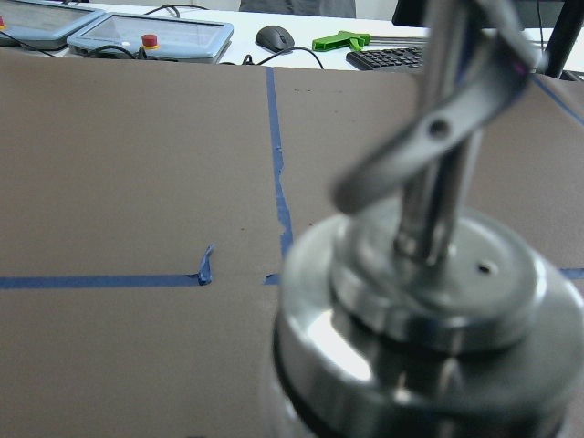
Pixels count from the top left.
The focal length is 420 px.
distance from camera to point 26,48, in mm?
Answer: 824 millimetres.
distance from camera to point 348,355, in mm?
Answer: 128 millimetres.
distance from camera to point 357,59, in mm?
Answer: 911 millimetres.
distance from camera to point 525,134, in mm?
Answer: 503 millimetres.
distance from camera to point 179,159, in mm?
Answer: 399 millimetres.
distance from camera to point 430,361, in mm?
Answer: 124 millimetres.
